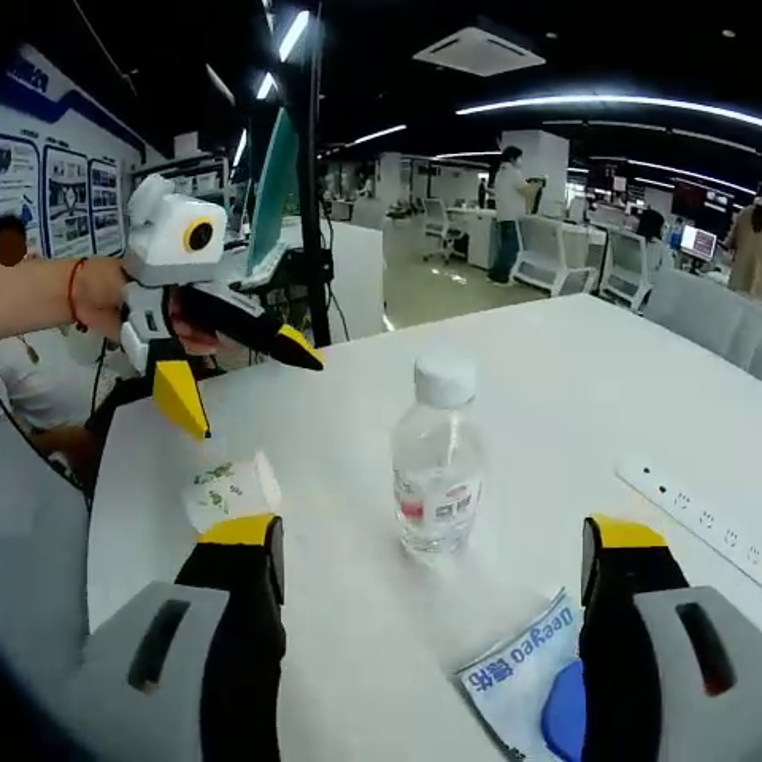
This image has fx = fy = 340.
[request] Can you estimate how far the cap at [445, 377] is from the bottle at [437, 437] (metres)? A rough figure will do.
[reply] ~0.04 m
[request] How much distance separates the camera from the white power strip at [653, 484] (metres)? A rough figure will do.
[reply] ~0.30 m
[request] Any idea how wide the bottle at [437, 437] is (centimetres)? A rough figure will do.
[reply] ~5 cm
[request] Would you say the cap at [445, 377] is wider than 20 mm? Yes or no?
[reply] yes
